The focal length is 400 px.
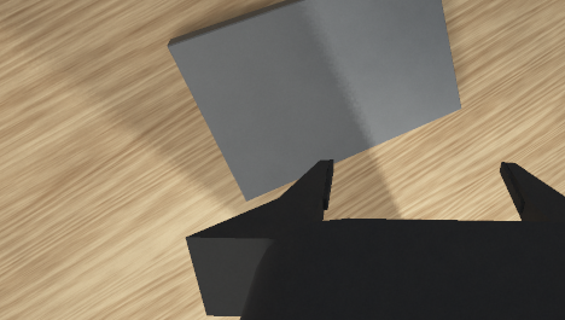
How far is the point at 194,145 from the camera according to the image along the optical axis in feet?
0.96

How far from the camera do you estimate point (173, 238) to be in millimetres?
322

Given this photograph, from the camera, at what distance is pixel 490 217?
36.8 cm

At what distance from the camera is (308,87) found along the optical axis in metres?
0.26

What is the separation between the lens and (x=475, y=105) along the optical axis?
30.9 cm

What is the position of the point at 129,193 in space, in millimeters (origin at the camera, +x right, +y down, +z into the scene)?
(-98, 20, 301)

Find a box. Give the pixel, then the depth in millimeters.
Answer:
[322, 74], 257 millimeters

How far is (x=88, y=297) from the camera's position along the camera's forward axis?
333 millimetres

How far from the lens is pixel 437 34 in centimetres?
25.4

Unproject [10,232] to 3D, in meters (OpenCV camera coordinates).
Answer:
(-0.164, 0.042, 0.301)

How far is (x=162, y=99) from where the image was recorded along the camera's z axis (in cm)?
27.4
